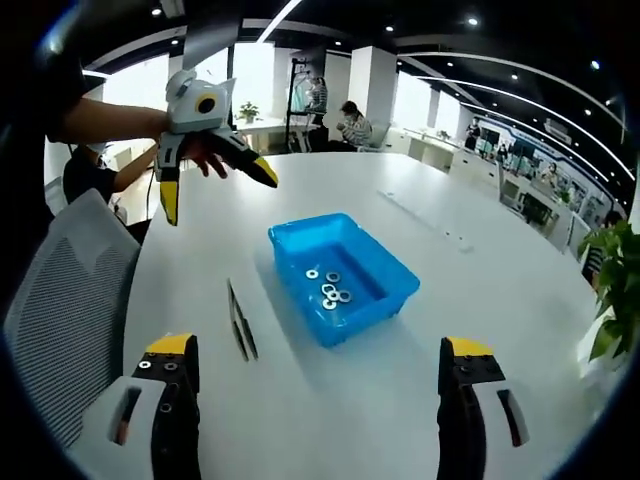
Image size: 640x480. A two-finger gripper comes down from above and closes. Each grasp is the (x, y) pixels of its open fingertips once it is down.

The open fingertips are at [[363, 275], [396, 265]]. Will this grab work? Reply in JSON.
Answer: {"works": true}

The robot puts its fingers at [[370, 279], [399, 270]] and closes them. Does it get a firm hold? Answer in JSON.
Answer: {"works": true}

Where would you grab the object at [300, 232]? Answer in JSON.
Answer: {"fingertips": [[265, 278], [310, 272]]}

